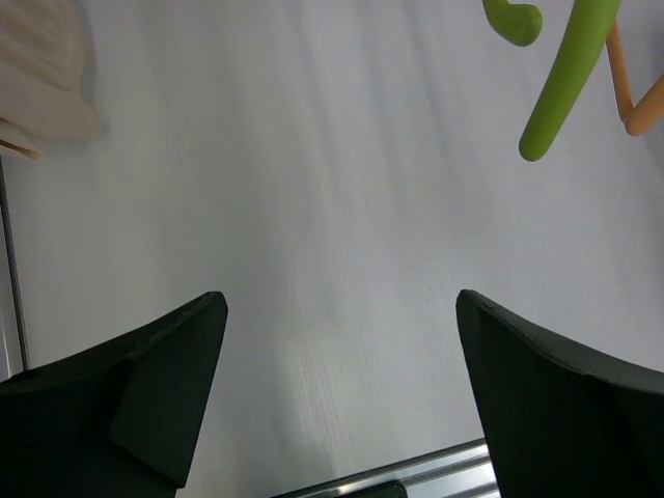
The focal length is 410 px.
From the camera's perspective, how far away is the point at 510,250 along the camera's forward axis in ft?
1.50

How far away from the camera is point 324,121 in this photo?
0.44 metres

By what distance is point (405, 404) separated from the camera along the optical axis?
42.3 cm

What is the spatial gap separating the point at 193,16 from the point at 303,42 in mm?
122

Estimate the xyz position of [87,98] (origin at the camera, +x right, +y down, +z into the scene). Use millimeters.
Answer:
(-257, -156, 412)

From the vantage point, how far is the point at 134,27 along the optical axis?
0.43m

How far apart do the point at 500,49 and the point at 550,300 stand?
305 mm

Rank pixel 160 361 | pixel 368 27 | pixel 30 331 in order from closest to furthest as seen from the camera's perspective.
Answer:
pixel 160 361
pixel 30 331
pixel 368 27

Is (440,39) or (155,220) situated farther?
(440,39)

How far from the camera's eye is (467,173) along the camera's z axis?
0.46m

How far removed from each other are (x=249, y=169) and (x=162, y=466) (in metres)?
0.36

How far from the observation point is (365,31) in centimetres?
46.3

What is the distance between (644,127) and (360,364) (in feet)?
1.09

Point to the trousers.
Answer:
[42,73]

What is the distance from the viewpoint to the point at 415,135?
45.7 cm

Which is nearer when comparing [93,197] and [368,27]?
[93,197]

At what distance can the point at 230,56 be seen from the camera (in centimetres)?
43.8

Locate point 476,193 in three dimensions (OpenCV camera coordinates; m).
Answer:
(0.158, -0.064, 0.460)
